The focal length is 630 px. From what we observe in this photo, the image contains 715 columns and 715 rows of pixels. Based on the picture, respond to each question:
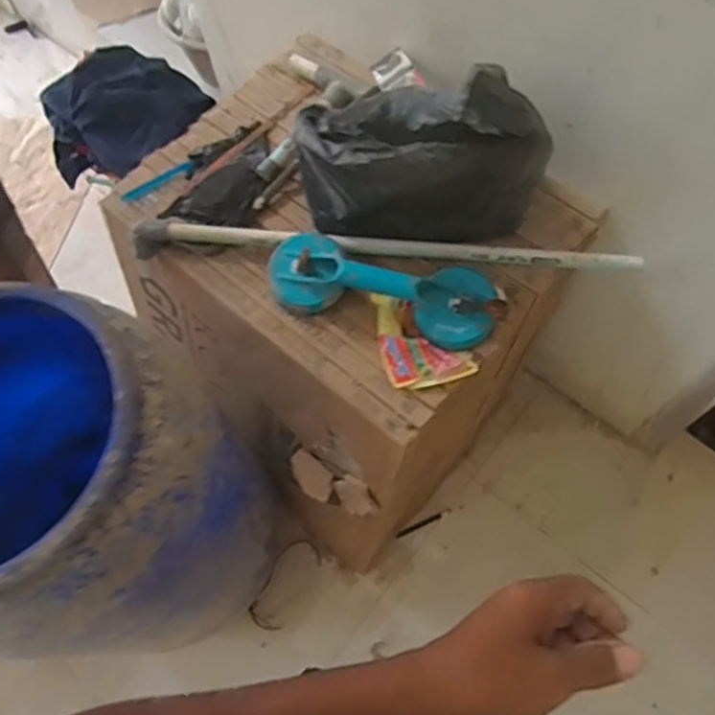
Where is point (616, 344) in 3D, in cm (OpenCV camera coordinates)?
(51.9, -2.6, 123.3)

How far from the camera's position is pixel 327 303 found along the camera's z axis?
0.865 metres

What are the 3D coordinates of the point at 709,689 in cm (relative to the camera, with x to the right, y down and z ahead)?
(67.1, 63.2, 116.6)

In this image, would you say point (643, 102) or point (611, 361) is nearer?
point (643, 102)

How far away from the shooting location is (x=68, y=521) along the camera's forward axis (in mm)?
589

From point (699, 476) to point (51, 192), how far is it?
1.769 m

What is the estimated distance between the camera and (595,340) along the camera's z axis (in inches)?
50.04

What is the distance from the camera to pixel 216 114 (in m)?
1.042

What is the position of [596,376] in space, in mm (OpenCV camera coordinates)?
(513, 40, 1324)

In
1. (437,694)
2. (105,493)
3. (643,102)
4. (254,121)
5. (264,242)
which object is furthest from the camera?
(254,121)

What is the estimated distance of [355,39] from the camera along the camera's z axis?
1044 millimetres

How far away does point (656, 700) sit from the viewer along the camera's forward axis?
115.8 centimetres

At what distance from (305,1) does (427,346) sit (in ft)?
2.136

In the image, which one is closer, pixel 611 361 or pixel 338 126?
pixel 338 126

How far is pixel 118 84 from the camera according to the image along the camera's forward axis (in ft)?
4.629

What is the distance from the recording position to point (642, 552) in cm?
129.7

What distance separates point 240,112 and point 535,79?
0.478m

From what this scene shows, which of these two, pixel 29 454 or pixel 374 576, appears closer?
pixel 29 454

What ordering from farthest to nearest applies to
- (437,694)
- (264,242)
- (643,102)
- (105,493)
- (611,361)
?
(611,361) → (264,242) → (643,102) → (105,493) → (437,694)

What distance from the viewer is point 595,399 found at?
1.366 m

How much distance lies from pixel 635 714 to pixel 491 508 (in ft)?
1.495

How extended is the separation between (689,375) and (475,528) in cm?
53.3

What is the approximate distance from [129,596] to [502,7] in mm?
836
